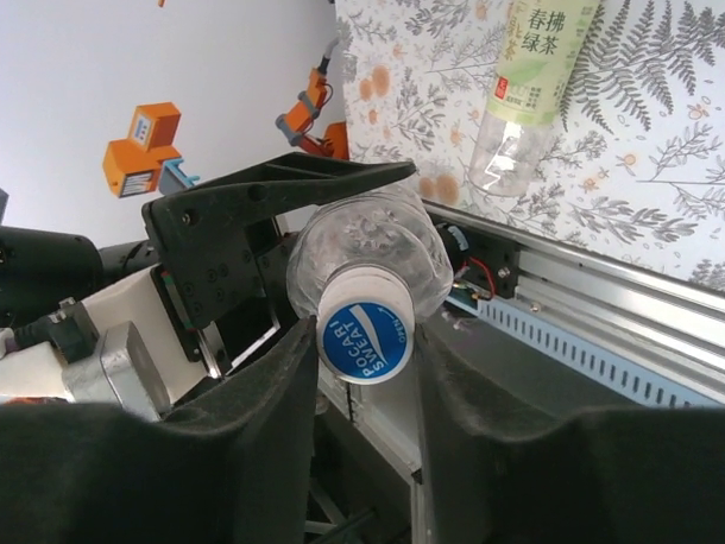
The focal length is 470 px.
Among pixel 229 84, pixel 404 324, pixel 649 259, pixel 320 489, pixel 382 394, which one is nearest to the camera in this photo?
pixel 404 324

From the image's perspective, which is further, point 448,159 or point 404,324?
point 448,159

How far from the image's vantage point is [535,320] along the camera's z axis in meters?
0.516

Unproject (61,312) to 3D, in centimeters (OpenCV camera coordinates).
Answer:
(-10.5, 1.4, 16.4)

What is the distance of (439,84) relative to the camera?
537mm

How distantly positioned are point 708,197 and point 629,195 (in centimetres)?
6.0

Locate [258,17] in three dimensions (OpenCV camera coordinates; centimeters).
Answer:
(-15.2, -37.3, 67.9)

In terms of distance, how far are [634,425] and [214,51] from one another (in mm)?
743

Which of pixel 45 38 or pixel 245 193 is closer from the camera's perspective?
pixel 245 193

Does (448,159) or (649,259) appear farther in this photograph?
(448,159)

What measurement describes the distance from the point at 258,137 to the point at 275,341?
0.546 meters

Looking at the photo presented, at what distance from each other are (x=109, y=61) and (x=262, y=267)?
1.682 ft

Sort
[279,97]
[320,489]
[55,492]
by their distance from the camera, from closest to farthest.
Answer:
1. [55,492]
2. [279,97]
3. [320,489]

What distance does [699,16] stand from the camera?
30.7 cm

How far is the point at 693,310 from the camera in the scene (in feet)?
1.204

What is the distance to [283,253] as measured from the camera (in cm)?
26.6

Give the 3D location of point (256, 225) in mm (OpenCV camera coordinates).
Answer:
(-59, -26, 261)

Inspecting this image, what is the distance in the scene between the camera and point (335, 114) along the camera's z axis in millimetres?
793

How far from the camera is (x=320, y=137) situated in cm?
79.1

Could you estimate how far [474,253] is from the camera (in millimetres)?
553

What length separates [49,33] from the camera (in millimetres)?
555

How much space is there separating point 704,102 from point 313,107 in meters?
0.572

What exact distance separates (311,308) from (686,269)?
0.324 metres
